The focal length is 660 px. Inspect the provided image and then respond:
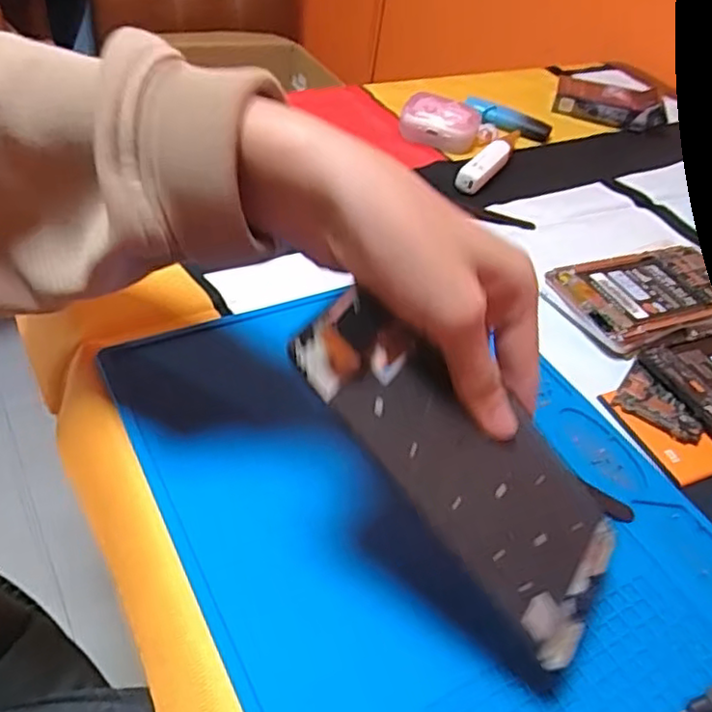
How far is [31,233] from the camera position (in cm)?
26.7

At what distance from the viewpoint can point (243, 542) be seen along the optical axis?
289mm

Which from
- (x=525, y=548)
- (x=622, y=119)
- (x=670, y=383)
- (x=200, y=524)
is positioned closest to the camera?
(x=525, y=548)

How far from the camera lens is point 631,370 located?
1.257ft

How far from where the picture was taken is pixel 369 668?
0.26 meters

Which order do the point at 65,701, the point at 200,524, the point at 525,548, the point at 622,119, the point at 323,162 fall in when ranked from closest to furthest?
the point at 323,162 → the point at 525,548 → the point at 200,524 → the point at 65,701 → the point at 622,119

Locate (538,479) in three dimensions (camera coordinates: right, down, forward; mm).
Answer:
(72, 49, 262)

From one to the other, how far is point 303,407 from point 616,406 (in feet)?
0.57

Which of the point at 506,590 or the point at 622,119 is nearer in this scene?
the point at 506,590

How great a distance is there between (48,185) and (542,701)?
270 millimetres

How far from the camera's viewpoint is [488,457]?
25.0 centimetres

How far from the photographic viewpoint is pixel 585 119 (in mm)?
650

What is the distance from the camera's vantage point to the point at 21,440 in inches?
51.07

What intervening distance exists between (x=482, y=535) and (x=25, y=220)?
8.48 inches

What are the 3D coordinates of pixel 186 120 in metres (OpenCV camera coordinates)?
(-0.057, -0.079, 0.223)

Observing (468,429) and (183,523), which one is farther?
(183,523)

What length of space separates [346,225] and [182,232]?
0.06 metres

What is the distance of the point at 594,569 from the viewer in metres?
0.26

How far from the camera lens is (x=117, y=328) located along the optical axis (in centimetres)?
35.7

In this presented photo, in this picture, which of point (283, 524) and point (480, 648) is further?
point (283, 524)

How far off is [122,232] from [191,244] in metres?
0.03

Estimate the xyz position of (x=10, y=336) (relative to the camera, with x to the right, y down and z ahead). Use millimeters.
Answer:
(-693, -40, 1325)

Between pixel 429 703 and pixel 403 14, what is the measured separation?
1973mm
